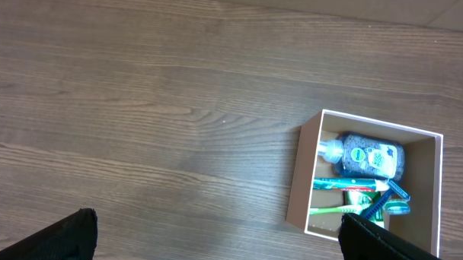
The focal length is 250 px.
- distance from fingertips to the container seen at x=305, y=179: 32.6 cm.
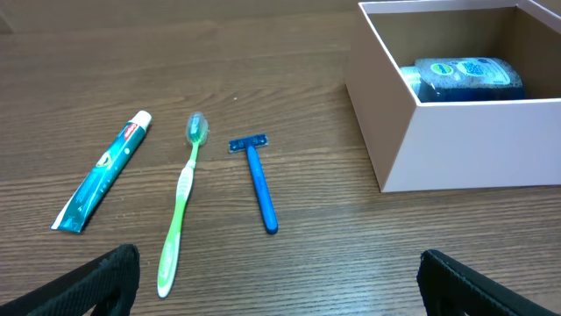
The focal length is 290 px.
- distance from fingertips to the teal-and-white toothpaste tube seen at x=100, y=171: 25.0 cm.
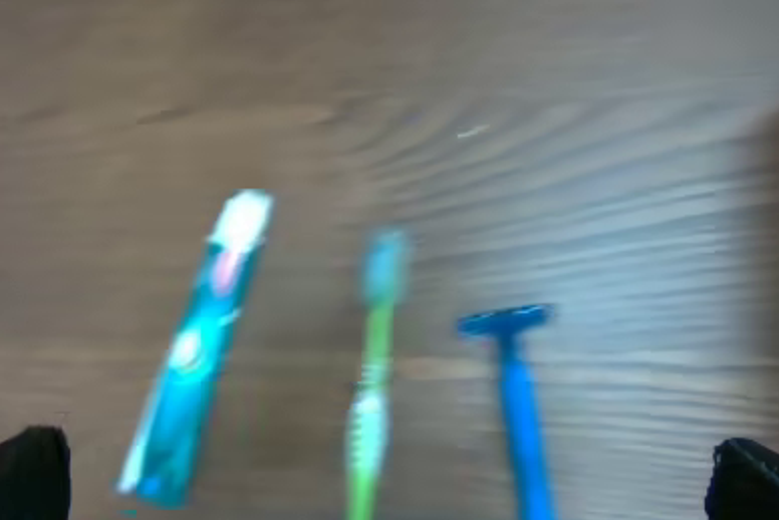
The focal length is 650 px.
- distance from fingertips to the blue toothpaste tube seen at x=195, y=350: 22.4 cm.
